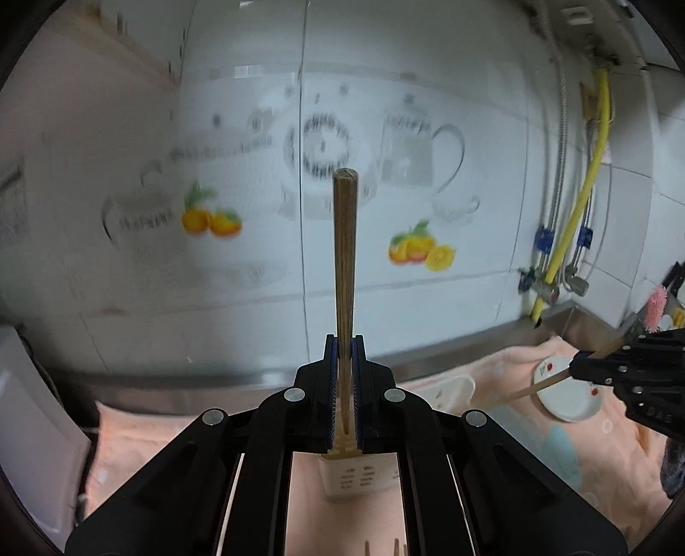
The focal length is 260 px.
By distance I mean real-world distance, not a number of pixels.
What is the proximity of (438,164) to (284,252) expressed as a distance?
0.663 ft

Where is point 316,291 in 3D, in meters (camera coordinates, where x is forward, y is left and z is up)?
(0.300, 0.032, -0.017)

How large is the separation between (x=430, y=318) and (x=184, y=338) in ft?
1.102

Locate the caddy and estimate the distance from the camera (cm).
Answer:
(364, 471), 21.2 cm

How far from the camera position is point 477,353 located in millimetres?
399

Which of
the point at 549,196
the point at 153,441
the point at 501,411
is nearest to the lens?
the point at 153,441

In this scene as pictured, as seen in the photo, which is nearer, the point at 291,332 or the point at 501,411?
the point at 291,332

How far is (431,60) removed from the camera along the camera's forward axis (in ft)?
0.709

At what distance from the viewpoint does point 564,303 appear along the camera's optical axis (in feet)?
1.559

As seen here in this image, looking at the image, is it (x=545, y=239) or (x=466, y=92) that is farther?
(x=545, y=239)

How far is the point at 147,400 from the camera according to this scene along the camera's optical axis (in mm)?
269

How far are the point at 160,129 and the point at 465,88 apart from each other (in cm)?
34.6

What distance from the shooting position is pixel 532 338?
44.4cm

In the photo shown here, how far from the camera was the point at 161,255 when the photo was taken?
233 mm

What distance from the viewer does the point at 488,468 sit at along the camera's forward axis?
0.139ft

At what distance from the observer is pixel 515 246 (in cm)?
36.0

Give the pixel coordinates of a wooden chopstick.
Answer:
[345,257]

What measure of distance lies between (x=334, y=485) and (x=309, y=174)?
1.090 ft

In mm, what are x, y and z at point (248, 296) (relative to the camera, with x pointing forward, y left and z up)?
(281, 107, -22)
